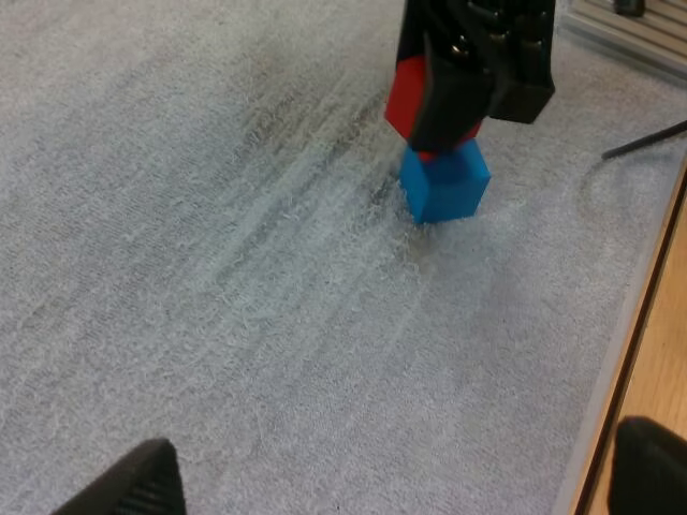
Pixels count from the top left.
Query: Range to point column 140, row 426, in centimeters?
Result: 32.1 cm
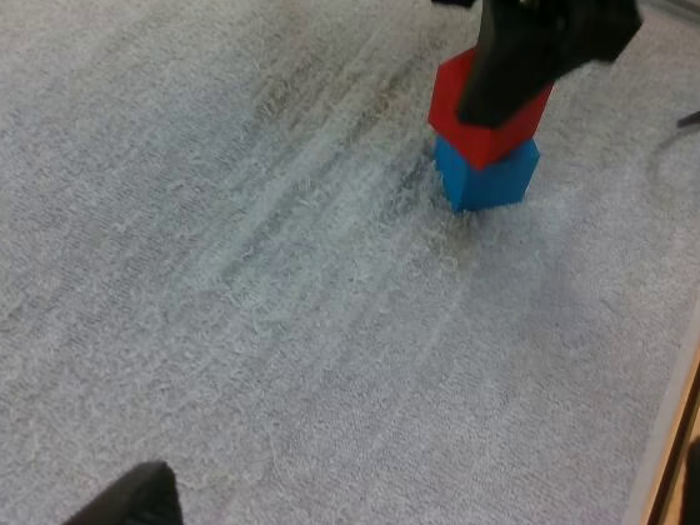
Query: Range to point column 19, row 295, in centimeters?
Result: 36.2 cm
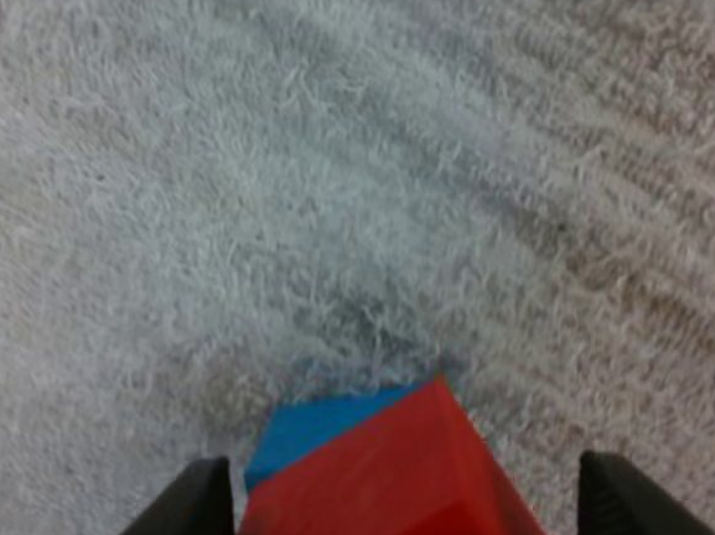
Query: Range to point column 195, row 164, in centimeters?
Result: 17.4 cm
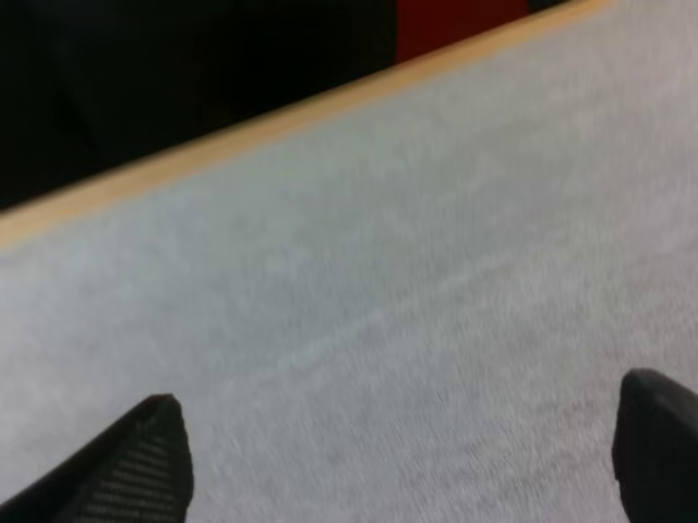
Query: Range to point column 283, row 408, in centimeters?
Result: 48.9 cm
